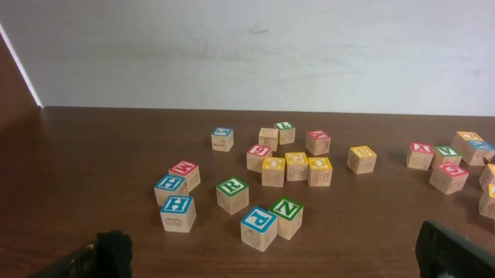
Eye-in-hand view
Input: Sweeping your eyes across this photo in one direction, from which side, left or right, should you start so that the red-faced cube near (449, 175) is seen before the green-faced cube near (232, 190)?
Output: Right.
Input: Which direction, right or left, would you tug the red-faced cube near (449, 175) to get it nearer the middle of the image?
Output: Left.
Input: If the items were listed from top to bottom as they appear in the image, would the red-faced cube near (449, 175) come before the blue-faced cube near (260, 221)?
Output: Yes.
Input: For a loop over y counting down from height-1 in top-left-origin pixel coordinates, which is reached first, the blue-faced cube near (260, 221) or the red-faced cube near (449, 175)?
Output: The blue-faced cube.
